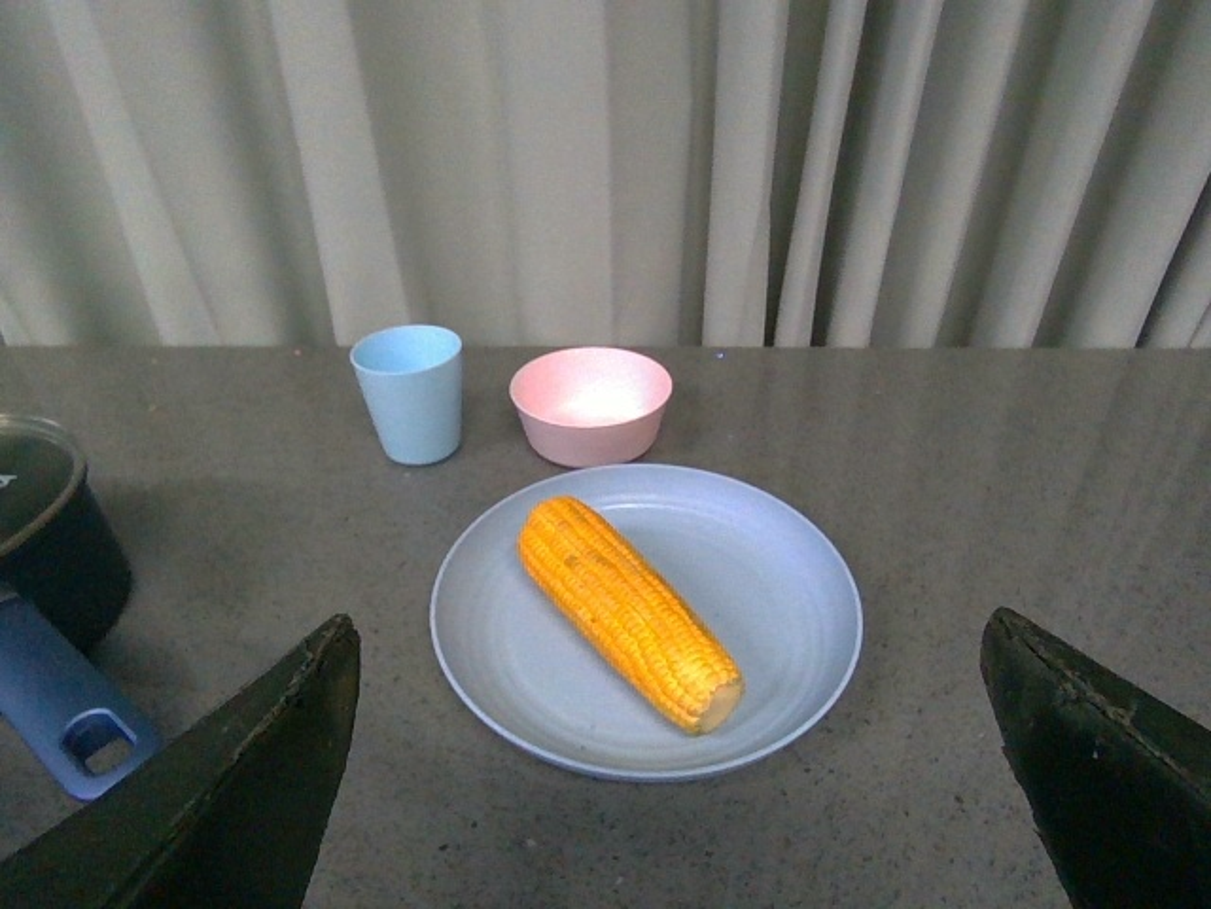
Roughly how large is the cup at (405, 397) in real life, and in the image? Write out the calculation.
Physical size: about 10.1 cm
Edge pixels: (405, 326), (405, 463)
Size in pixels = 463 - 326 = 137 px
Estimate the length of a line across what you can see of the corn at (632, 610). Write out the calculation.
Physical size: about 4.7 cm
Edge pixels: (595, 645), (664, 581)
Size in pixels = sqrt((664 - 595)^2 + (645 - 581)^2) = 94 px
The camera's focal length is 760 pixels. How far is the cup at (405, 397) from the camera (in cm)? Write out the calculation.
Distance from the camera = focal length * physical size / size in pixels = 760 * 10.1 / 137 = 56.0 cm
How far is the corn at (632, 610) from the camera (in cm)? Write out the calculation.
Distance from the camera = focal length * physical size / size in pixels = 760 * 4.7 / 94 = 38.0 cm
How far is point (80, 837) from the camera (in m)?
0.06
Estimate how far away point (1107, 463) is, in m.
0.56
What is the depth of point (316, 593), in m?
0.44
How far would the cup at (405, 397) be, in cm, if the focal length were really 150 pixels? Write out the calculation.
Distance from the camera = focal length * physical size / size in pixels = 150 * 10.1 / 137 = 11.1 cm
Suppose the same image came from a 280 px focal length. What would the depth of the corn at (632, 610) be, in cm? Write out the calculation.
Distance from the camera = focal length * physical size / size in pixels = 280 * 4.7 / 94 = 14.0 cm
